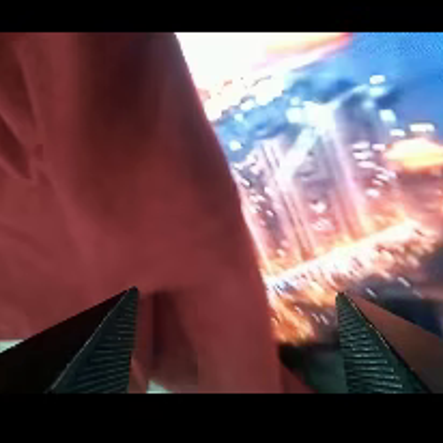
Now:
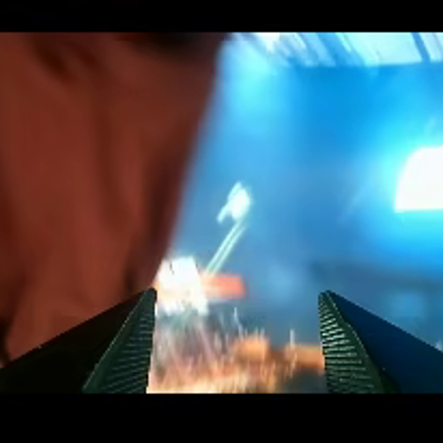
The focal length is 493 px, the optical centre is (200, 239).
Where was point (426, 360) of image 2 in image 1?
on the gripper
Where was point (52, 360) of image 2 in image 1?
on the gripper
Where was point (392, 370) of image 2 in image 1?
on the gripper
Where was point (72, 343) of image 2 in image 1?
on the gripper
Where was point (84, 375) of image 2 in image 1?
on the gripper
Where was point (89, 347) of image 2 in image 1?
on the gripper
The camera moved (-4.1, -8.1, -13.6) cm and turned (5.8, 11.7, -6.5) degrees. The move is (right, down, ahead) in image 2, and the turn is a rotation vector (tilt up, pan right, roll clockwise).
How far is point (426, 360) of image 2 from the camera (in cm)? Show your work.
Same point in image 1: it moves with the camera, so can't triangulate
Estimated depth ≈ 11.7 cm
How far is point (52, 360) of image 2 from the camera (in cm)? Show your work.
Same point in image 1: it moves with the camera, so can't triangulate
Estimated depth ≈ 11.7 cm
